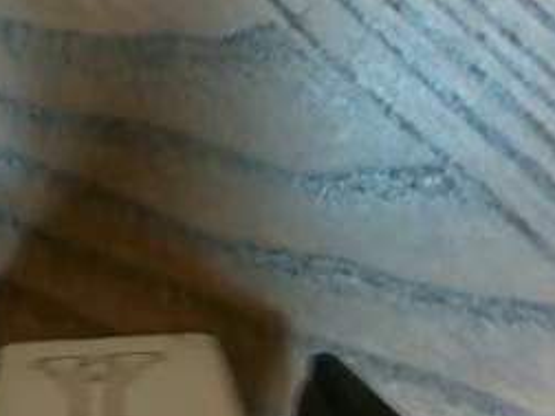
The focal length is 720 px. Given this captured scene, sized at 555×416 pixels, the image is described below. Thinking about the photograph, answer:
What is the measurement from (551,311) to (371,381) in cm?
2.8

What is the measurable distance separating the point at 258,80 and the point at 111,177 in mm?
25

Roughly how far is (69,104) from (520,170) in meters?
0.065

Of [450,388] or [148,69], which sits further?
[450,388]

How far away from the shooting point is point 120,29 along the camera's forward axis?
0.308 feet

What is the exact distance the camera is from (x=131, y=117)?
9.7 cm

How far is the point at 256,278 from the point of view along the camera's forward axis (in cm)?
10.6

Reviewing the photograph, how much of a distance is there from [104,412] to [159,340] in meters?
0.019

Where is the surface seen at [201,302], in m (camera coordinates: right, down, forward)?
(-0.011, 0.014, 0.105)

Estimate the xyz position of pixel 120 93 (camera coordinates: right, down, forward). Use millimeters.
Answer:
(-22, -16, 96)

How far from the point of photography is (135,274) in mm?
102

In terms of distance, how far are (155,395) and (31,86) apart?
0.044m

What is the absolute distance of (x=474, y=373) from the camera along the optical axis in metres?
0.117

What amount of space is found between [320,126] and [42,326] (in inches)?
1.92

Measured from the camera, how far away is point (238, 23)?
0.097 m

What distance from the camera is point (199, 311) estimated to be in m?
0.105

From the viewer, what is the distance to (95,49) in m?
0.094

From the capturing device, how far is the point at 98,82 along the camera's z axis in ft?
0.311

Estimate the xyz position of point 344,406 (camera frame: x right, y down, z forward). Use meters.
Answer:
(0.007, 0.022, 0.084)
